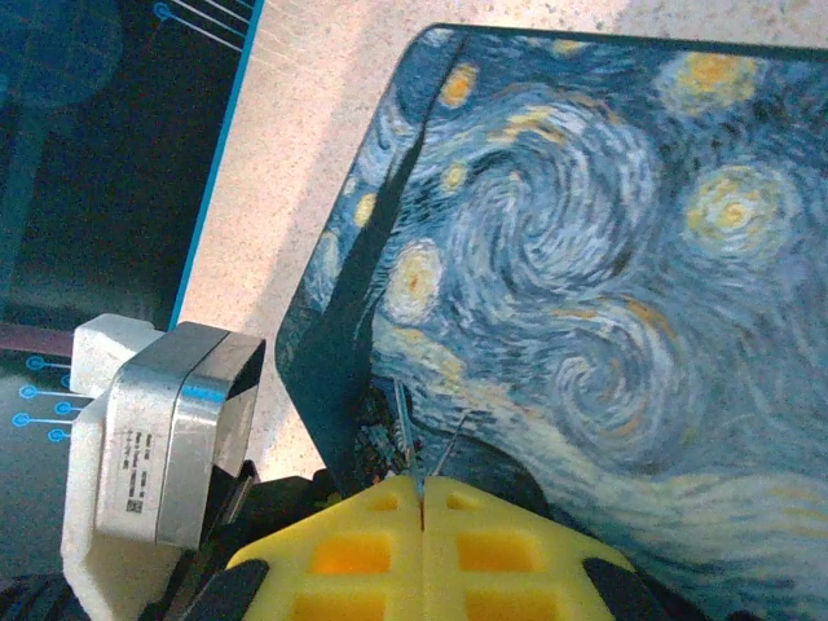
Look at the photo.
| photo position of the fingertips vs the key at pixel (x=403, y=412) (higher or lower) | lower |
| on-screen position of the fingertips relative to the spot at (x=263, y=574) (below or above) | above |
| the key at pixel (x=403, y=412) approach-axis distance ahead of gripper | 36 millimeters |
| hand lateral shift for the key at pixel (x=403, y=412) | 5 millimeters to the left |
